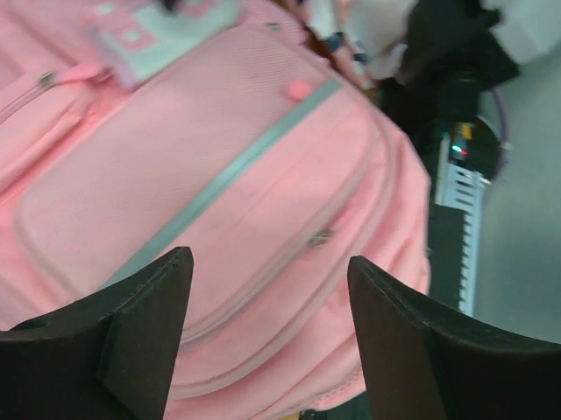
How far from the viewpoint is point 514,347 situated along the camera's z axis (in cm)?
6.0

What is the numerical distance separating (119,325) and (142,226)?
0.465 feet

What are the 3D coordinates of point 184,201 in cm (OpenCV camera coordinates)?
(-5.6, -0.5, 21.9)

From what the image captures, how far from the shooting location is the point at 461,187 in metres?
0.387

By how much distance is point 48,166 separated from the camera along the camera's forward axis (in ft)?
0.724

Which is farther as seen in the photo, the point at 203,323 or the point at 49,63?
the point at 49,63

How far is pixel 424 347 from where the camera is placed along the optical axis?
7.5 centimetres

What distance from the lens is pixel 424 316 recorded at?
0.280ft

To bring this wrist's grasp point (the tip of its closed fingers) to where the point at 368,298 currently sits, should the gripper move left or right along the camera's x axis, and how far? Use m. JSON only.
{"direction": "right", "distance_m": 0.032}

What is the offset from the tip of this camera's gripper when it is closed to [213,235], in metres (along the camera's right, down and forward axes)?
(-0.033, -0.005, 0.065)

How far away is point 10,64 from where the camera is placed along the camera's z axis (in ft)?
0.827

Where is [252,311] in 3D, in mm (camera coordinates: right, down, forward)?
(-16, 59, 221)

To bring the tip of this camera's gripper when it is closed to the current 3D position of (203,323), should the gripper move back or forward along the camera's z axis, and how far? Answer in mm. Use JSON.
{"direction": "forward", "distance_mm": 57}

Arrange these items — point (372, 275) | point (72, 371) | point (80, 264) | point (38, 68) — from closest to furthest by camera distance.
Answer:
point (72, 371) → point (372, 275) → point (80, 264) → point (38, 68)

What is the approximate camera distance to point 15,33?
0.259 meters

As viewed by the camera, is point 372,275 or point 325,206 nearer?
point 372,275

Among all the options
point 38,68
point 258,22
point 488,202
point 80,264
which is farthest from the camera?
point 488,202

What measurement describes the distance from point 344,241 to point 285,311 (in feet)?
0.188

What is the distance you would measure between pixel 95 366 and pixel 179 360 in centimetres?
15.3

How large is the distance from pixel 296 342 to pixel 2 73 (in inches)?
10.43

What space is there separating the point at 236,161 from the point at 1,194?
14.2 cm

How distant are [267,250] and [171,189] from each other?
6.7 cm

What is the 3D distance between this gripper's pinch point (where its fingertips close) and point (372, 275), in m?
0.046

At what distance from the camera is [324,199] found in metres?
0.230

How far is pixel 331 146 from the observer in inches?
9.60

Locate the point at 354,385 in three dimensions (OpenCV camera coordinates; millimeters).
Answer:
(47, 112, 240)

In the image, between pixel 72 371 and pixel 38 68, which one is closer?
pixel 72 371
